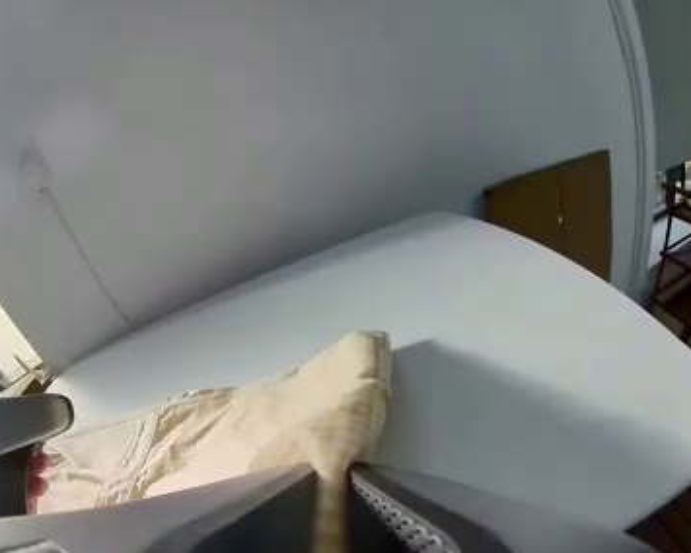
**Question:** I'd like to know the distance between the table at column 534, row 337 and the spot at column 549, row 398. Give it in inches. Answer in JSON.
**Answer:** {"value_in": 2.6}

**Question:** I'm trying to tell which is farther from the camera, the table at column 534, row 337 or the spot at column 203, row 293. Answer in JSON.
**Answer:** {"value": "spot at column 203, row 293"}

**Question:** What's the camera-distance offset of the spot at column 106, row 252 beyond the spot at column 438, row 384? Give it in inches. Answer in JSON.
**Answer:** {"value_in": 16.9}

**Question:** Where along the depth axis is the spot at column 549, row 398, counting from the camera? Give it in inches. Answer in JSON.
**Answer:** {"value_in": 6.8}

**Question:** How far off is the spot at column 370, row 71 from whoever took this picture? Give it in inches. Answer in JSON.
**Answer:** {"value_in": 25.6}

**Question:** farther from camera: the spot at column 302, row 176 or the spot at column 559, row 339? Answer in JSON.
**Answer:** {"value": "spot at column 302, row 176"}

